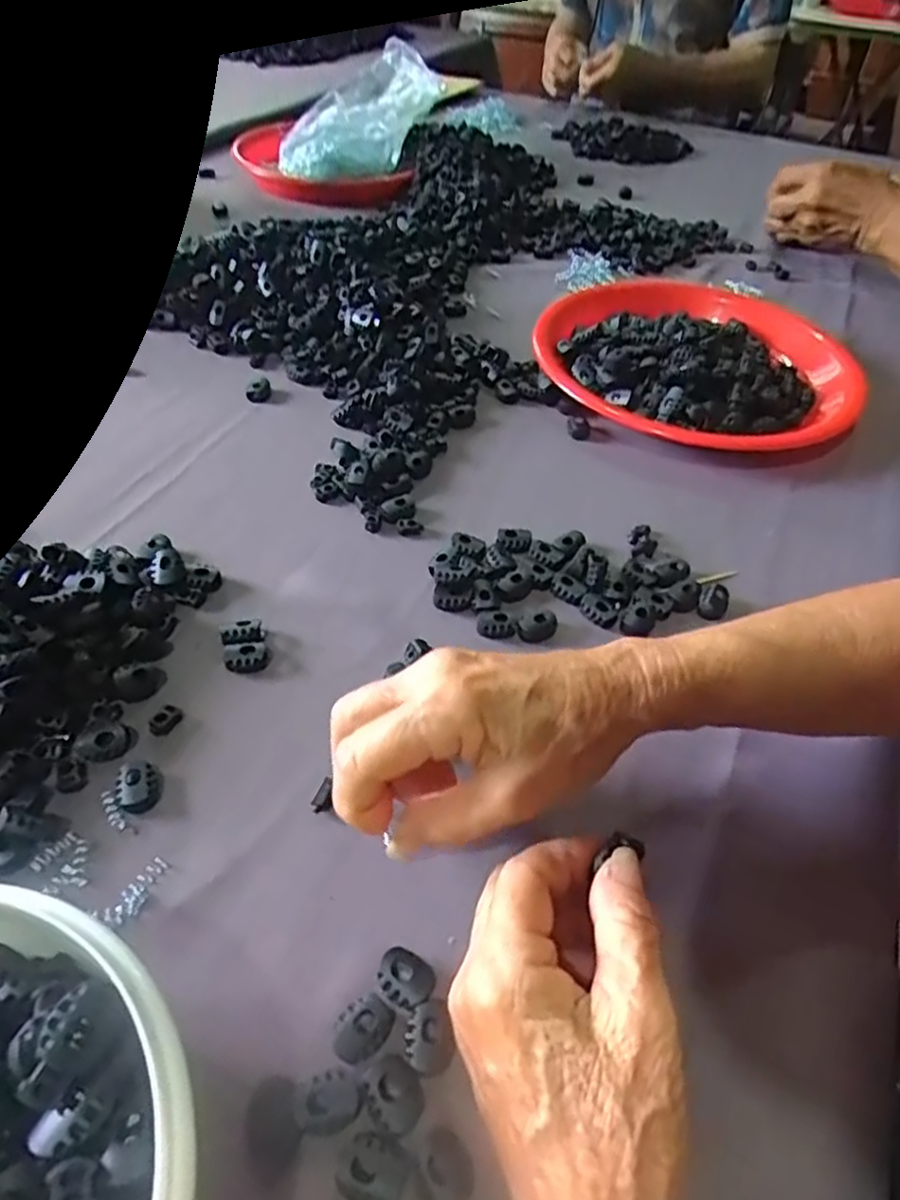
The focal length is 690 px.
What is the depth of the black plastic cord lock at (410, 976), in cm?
26.0
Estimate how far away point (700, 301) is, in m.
0.547
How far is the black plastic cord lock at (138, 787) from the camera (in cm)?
30.5
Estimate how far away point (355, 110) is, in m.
0.779
